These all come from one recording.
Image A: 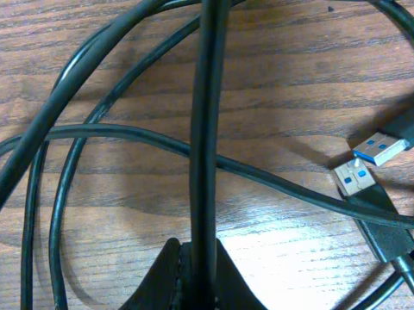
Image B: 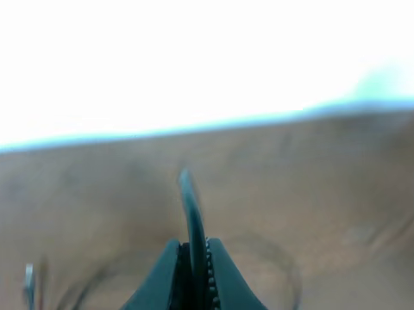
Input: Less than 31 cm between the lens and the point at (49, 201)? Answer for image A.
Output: yep
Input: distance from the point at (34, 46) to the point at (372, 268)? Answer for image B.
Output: 61.7 cm
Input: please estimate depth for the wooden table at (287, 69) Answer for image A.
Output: 11.5 cm
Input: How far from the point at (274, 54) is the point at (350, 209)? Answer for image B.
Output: 32.0 cm
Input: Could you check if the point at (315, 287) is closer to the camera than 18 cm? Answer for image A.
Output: yep
